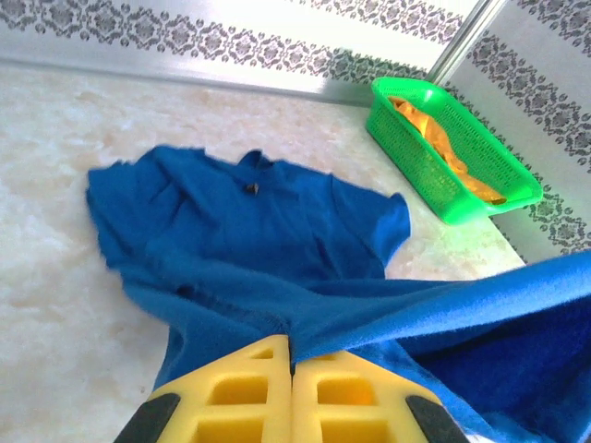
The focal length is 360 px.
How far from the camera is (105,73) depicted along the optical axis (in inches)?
24.28

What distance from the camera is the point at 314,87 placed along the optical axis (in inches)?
32.76

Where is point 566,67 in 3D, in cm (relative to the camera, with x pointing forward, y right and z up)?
(69.3, 53.5, 30.3)

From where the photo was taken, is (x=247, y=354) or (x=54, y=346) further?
(x=54, y=346)

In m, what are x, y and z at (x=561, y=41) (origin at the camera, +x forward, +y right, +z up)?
(0.696, 0.527, 0.354)

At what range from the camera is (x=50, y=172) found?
17.85 inches

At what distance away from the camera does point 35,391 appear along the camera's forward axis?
12.34 inches

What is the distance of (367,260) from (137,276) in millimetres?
317

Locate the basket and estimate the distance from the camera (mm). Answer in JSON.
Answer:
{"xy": [420, 115], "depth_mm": 681}

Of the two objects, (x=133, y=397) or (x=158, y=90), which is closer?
(x=133, y=397)

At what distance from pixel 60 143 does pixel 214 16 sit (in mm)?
343

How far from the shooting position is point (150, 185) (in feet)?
1.572

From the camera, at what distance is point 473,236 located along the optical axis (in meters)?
0.707

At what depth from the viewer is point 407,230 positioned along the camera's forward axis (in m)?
0.617

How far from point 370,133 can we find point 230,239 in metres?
0.469

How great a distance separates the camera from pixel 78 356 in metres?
0.342

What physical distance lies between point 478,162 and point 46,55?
2.838 ft

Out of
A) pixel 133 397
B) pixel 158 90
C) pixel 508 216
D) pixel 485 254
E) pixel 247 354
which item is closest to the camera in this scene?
pixel 247 354
